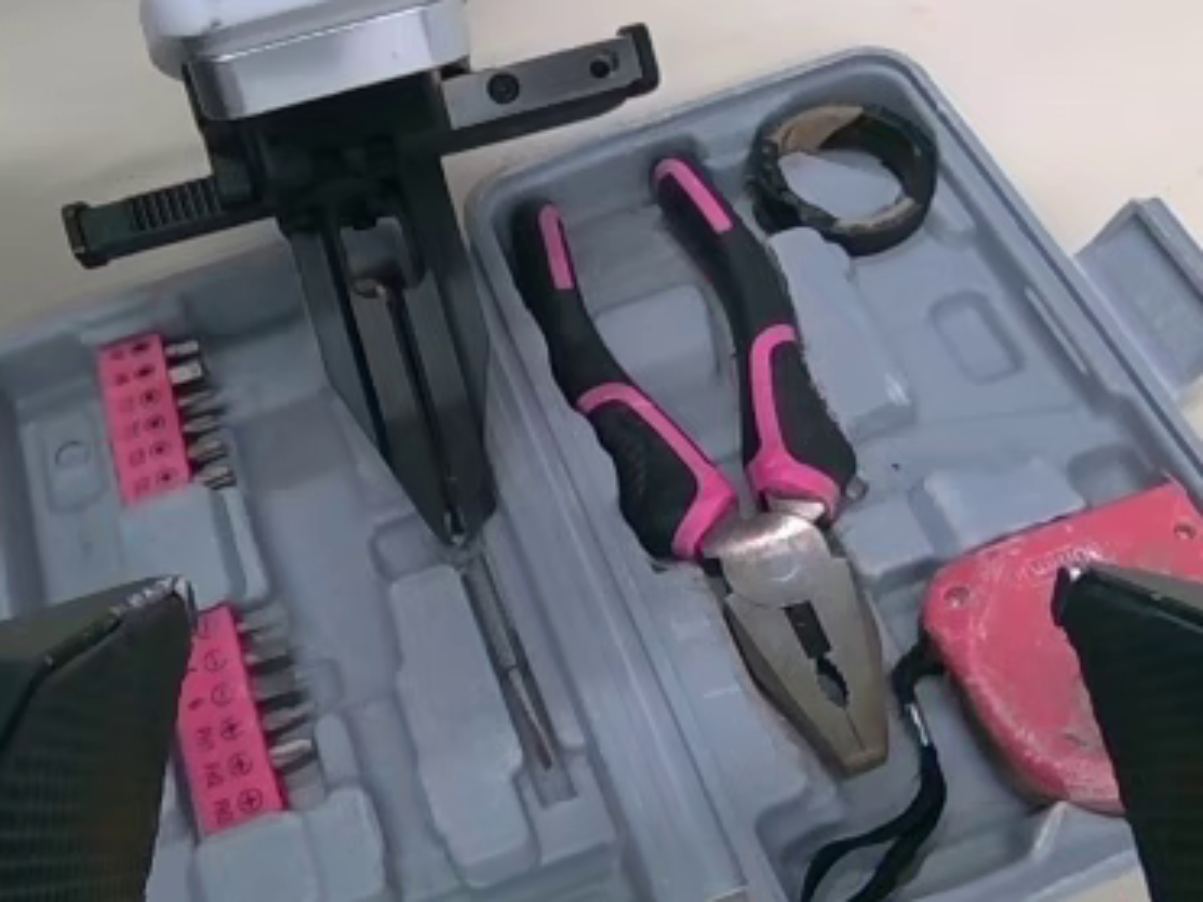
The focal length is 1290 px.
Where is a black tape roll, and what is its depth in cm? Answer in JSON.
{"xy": [896, 141], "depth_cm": 31.1}
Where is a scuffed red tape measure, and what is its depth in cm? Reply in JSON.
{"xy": [1010, 660], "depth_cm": 23.8}
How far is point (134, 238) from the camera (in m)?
0.257
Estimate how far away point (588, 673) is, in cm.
24.7
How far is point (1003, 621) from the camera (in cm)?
24.3
